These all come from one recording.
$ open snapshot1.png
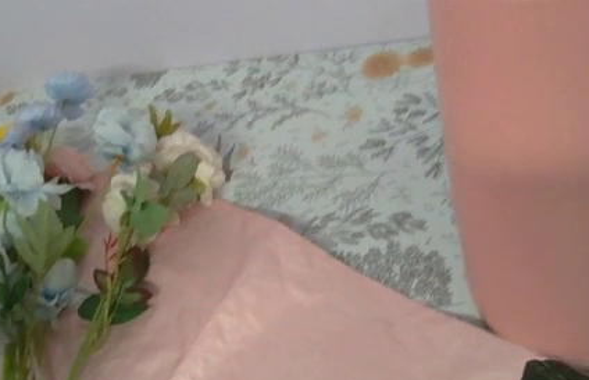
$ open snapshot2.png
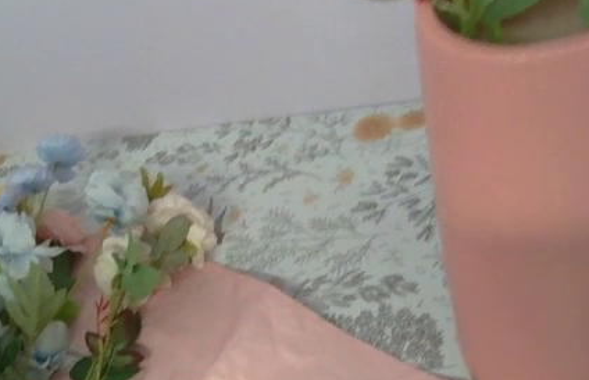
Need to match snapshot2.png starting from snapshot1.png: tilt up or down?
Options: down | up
up

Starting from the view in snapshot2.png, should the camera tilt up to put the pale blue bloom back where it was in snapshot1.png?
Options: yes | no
no

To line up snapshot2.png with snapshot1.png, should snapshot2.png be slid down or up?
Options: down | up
up

